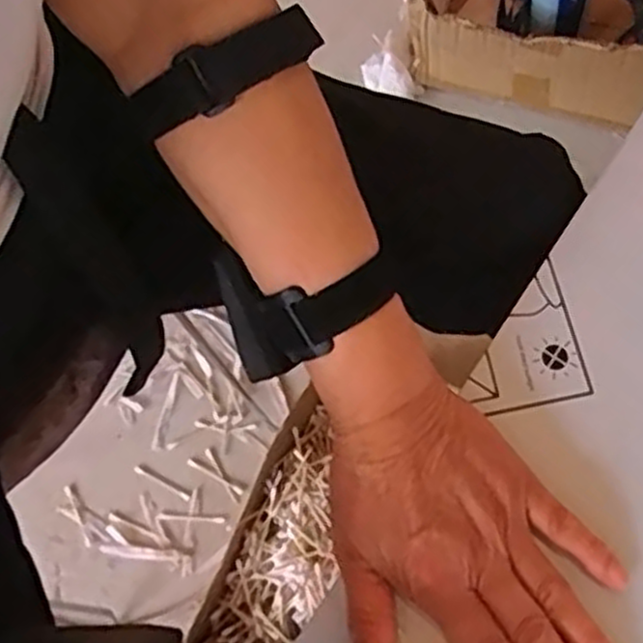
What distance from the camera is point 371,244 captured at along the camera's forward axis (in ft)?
1.159

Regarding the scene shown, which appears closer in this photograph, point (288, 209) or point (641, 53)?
point (288, 209)

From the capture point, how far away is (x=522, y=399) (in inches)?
15.62

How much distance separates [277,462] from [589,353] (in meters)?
0.462

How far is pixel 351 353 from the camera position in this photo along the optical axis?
34.9 centimetres

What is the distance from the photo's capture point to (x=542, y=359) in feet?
1.318

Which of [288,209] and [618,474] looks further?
[618,474]

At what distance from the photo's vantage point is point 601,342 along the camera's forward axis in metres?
0.401

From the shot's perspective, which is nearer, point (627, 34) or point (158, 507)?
point (158, 507)

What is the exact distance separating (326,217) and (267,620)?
527mm

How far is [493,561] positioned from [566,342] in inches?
4.81

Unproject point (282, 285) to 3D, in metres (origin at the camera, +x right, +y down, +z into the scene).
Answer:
(-0.017, -0.017, 0.344)

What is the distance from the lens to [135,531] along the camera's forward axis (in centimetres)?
85.7

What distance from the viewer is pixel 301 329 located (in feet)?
1.137

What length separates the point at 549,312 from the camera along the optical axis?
1.349 feet

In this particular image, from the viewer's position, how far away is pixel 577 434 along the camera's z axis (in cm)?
38.2

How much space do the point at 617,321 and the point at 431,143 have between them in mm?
150

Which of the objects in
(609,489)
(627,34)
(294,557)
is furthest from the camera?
(627,34)

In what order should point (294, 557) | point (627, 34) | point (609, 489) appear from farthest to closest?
point (627, 34), point (294, 557), point (609, 489)

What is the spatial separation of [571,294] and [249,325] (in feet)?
0.582

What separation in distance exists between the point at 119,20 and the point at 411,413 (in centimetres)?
21.0

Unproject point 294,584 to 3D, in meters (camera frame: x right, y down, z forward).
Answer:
(-0.020, 0.238, 0.747)

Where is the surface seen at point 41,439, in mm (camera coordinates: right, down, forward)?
(-154, 63, 465)
